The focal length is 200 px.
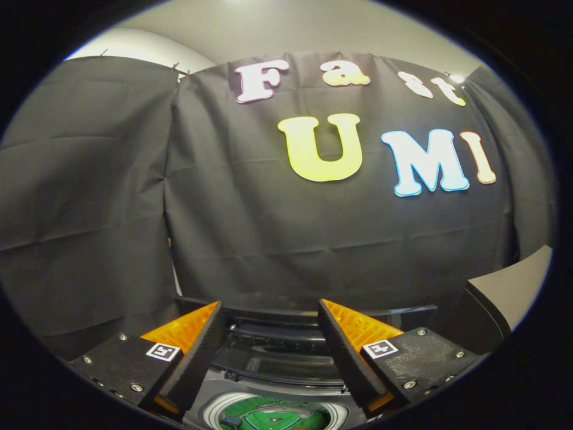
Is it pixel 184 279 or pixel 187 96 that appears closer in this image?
pixel 184 279

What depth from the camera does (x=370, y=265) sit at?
2.092 ft

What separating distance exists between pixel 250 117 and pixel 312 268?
71.9 centimetres

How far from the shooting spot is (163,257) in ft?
1.83

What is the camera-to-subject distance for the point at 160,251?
0.56 metres

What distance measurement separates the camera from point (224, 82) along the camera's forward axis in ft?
2.39

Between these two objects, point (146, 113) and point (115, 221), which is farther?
point (146, 113)

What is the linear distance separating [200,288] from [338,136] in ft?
2.74

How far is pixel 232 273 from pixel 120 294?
1.332 ft

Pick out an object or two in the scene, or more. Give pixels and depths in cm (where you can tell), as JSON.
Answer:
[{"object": "black cloth wall", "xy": [125, 208], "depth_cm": 47.2}, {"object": "green cloth", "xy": [274, 418]}, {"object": "washing machine", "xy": [274, 370]}]

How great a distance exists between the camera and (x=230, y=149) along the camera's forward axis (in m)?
0.68

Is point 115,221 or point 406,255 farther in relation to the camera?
point 406,255

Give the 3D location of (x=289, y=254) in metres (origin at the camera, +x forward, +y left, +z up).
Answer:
(0.658, -0.012, -0.156)

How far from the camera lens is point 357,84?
0.68 meters

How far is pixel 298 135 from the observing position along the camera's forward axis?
27.90 inches

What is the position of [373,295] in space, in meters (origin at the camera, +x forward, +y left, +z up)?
(0.619, -0.328, -0.338)

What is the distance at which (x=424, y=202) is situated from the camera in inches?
24.64

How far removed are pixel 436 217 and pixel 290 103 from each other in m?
0.81
